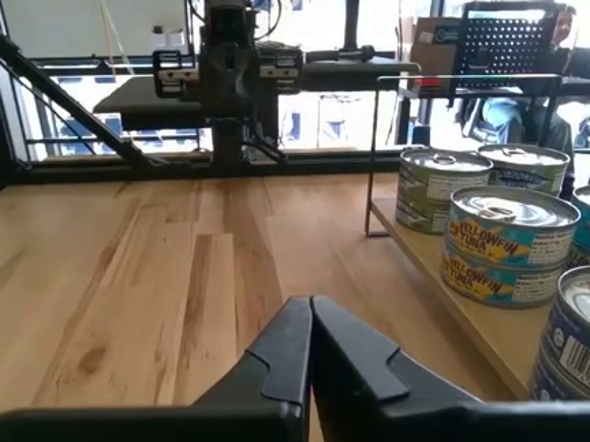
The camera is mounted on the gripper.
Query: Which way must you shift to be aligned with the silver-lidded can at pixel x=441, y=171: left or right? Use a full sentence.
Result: Measured against the claw, the silver-lidded can at pixel x=441, y=171 lies right.
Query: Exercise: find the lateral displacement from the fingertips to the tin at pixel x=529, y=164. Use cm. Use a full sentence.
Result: I need to move sideways to line up with the tin at pixel x=529, y=164, and the move is 23.2cm to the right.
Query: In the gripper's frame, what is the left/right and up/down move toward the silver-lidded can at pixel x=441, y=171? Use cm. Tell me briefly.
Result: Move 14.3cm to the right and 2.8cm down.
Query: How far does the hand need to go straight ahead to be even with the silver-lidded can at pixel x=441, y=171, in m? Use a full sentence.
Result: Counting only the direction the gripper points, the silver-lidded can at pixel x=441, y=171 is ahead of the jaw tips by 0.303m.
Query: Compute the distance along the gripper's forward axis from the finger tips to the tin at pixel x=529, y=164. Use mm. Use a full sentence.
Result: The fingertips would draw even with the tin at pixel x=529, y=164 after a forward move of 321mm.
